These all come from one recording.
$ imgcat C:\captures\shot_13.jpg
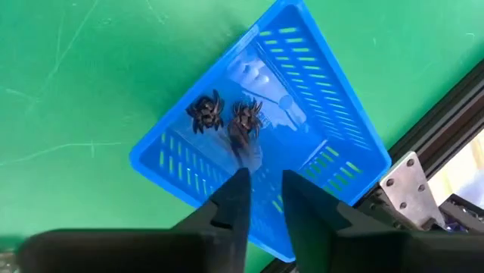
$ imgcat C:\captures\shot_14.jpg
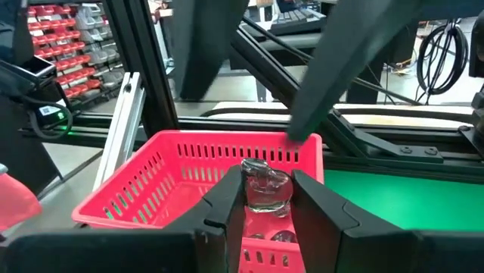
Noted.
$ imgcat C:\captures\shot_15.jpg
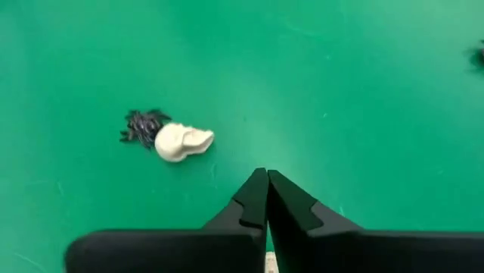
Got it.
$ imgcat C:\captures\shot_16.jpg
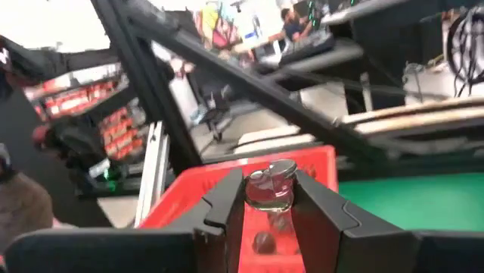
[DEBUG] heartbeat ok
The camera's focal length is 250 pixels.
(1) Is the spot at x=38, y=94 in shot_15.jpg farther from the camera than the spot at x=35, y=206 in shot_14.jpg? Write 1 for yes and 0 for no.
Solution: 0
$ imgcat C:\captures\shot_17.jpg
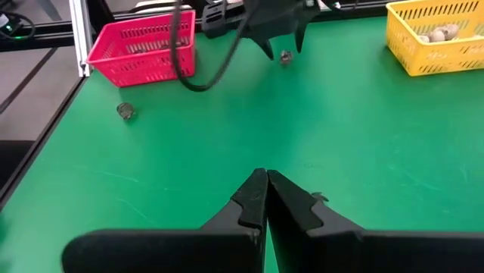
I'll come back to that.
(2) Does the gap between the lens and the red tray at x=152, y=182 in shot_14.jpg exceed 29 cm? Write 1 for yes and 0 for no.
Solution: 0
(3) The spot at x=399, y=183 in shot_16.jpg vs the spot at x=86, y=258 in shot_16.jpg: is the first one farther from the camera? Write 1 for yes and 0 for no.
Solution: 1
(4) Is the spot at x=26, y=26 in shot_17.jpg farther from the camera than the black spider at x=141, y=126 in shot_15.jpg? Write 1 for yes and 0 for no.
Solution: 1
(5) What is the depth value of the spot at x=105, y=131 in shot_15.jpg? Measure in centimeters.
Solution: 16.0
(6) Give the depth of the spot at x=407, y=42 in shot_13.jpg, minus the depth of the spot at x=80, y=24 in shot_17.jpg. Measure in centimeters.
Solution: -21.9
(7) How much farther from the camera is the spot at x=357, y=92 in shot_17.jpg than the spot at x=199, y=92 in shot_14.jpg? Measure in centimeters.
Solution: 21.6
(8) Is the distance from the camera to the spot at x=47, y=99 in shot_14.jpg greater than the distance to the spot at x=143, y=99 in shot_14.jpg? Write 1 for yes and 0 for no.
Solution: 1
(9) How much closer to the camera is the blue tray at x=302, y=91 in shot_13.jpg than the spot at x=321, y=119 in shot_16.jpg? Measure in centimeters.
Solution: 6.7
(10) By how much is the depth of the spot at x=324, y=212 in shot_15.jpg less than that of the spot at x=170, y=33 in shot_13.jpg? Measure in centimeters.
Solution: 7.7
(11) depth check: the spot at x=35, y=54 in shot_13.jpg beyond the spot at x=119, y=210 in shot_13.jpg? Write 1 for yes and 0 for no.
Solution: 0
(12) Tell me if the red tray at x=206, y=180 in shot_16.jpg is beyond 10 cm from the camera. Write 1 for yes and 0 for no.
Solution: 1
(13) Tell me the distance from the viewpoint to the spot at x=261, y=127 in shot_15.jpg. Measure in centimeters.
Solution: 16.3
